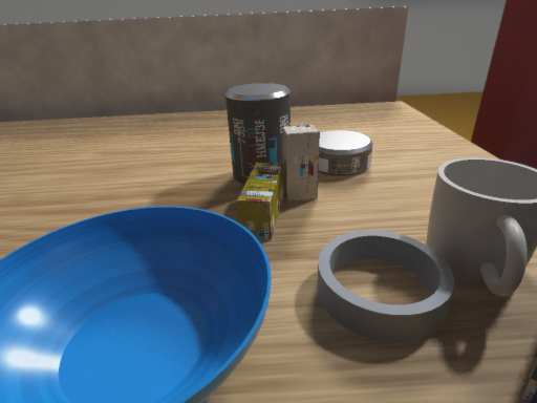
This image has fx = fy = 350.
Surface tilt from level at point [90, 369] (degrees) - 0°
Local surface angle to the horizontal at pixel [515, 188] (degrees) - 89°
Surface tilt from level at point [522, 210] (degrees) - 90°
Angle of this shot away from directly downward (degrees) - 61°
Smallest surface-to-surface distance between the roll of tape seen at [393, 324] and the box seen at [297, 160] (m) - 0.10 m
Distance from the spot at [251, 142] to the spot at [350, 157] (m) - 0.13 m
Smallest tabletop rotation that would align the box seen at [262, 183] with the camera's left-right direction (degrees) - 80°
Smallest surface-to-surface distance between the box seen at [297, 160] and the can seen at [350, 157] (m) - 0.04 m
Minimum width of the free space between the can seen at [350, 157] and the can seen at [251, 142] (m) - 0.03 m
